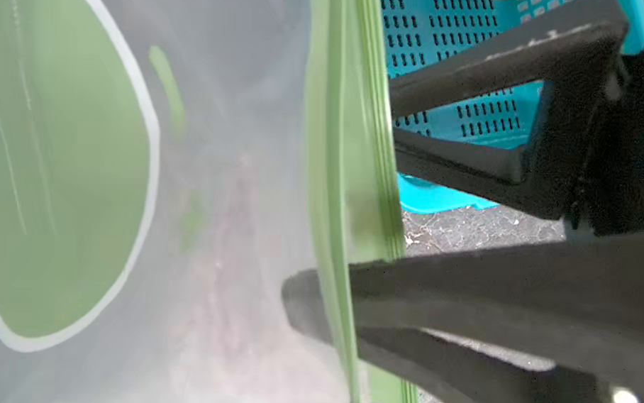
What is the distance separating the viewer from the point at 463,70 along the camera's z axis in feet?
0.387

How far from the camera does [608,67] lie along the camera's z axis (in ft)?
0.358

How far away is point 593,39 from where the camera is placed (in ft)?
0.346

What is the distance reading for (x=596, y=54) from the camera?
108 millimetres

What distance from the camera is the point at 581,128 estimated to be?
122mm

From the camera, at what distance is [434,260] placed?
88 mm

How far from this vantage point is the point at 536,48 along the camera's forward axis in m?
0.110

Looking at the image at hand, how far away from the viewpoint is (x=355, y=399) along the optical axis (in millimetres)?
91

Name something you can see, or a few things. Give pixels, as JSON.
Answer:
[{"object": "green zip-top bag", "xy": [37, 142]}]
